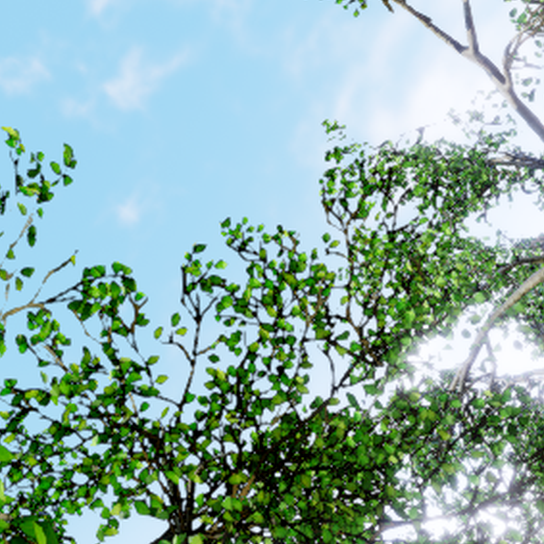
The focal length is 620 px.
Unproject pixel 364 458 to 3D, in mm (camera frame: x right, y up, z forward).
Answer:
(769, -1627, 5913)

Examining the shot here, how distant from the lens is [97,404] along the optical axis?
4.07m

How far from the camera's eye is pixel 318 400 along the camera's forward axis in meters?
6.65

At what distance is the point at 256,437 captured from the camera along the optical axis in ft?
21.5

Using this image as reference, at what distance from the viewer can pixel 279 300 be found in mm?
6248

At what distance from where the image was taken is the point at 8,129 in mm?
4959

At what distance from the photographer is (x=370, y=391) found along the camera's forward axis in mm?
5659

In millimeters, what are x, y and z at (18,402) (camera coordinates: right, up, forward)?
(-2454, -1229, 5786)

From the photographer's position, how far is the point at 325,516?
637cm

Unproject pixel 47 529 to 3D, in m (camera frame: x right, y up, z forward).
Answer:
(-0.74, -0.82, 2.01)

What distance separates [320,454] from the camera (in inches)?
288

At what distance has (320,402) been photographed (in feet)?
21.8

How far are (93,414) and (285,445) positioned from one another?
237 centimetres
